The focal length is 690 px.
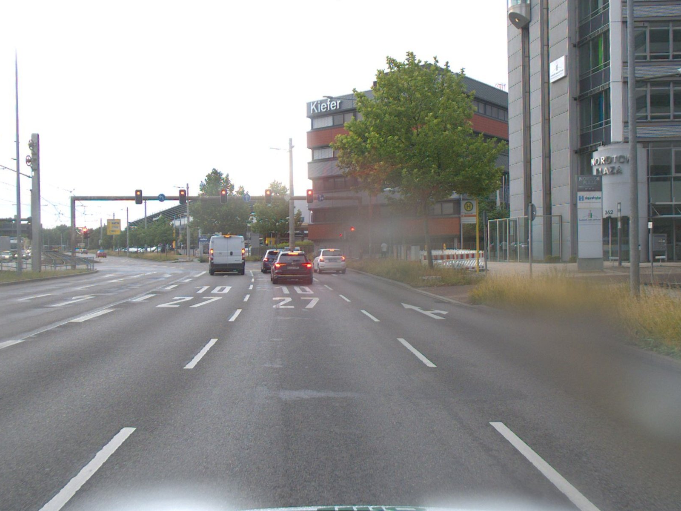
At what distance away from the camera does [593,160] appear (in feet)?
151

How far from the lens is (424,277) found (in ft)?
95.6

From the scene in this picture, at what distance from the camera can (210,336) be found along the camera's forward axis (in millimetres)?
12184

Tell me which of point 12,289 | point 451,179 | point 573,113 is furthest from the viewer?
point 573,113

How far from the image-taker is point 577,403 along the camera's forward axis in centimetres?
706

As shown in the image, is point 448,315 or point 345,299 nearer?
point 448,315

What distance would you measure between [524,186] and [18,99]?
35.2m

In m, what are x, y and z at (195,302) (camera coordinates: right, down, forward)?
(-4.20, 1.29, 19.82)

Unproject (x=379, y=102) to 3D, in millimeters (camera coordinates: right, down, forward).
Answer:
(1754, -6576, 30988)

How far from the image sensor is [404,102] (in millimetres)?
32732

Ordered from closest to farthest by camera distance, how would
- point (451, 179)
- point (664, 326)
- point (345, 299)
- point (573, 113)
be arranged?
point (664, 326) → point (345, 299) → point (451, 179) → point (573, 113)

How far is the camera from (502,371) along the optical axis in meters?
8.90

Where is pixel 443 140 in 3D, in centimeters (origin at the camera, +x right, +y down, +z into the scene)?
(433, -461, 2885)

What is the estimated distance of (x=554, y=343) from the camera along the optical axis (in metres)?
11.8

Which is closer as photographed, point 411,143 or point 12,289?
point 12,289

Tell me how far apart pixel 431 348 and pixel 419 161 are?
1982 centimetres

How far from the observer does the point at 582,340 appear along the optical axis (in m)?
12.4

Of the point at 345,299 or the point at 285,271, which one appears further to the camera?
the point at 285,271

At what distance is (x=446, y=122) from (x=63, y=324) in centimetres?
2025

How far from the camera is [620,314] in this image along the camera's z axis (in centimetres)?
1298

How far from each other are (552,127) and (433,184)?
69.4 ft

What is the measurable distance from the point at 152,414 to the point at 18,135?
29.6m

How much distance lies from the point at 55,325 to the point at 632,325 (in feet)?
35.4
